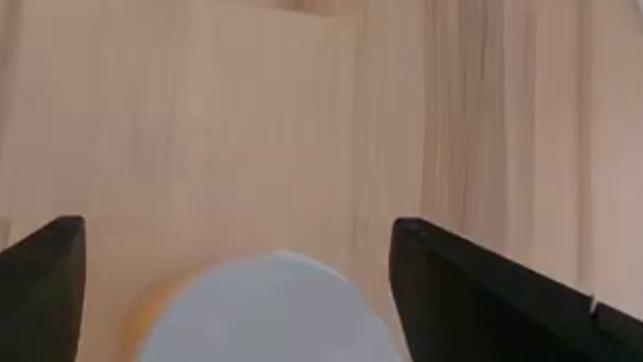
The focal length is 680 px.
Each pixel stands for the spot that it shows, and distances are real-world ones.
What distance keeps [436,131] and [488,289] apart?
0.120 metres

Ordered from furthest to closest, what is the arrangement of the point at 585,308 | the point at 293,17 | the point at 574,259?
the point at 574,259, the point at 293,17, the point at 585,308

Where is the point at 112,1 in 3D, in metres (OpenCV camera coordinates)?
(-0.056, -0.048, 0.172)

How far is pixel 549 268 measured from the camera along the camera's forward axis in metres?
0.207

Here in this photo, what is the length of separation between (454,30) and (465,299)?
0.437 feet

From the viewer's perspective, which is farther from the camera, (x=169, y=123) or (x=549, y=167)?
(x=549, y=167)

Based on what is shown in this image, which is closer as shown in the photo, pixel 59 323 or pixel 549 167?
pixel 59 323

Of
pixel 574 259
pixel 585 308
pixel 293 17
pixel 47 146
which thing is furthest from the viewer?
pixel 574 259

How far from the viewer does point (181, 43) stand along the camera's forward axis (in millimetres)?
178

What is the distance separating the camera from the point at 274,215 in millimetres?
181

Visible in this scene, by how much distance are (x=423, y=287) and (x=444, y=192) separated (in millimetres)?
102

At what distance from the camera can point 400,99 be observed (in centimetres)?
19.8

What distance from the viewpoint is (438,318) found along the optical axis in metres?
0.096

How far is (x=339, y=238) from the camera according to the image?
0.187 m

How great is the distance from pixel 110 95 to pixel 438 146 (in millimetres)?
92

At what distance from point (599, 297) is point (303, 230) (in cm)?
8.8

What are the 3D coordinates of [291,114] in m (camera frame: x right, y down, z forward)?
(-0.009, -0.018, 0.186)

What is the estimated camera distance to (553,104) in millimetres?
215

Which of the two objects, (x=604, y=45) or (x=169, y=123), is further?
(x=604, y=45)

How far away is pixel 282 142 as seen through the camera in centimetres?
18.4

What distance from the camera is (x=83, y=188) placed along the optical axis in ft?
0.539

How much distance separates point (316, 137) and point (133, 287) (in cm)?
6.3

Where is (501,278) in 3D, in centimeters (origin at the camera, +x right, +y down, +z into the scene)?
(2.1, 1.1, 8.8)
